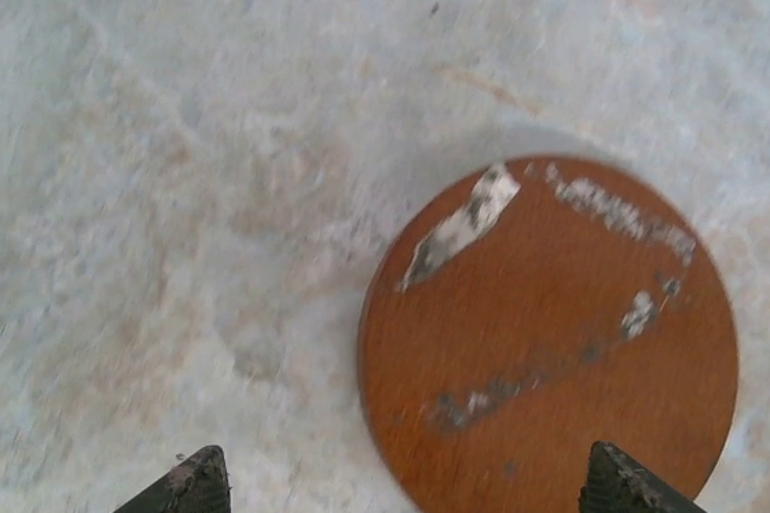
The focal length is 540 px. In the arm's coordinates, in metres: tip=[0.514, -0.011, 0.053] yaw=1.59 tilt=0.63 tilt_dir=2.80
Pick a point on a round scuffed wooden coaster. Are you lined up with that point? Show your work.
Round scuffed wooden coaster: pixel (550, 362)
Where the gripper would land if lowered vertically: (367, 439)
Error right in the image ≈ 0.048 m
Error up in the image ≈ 0.017 m
Image right, in the arm's axes = (cos(yaw), sin(yaw)) = (cos(1.59), sin(1.59)) = (-0.019, 1.000)
Image up, in the arm's axes = (-sin(yaw), cos(yaw)) = (-1.000, -0.019)
Move = error right · image right + error up · image up = 0.048 · (-0.019, 1.000) + 0.017 · (-1.000, -0.019) = (-0.018, 0.048) m
Target = tip + move = (0.514, -0.011) + (-0.018, 0.048) = (0.496, 0.037) m
Distance to move = √((-0.018)² + 0.048²) = 0.051 m
Lined up (within 0.02 m)? 0.051 ≥ 0.02, so no
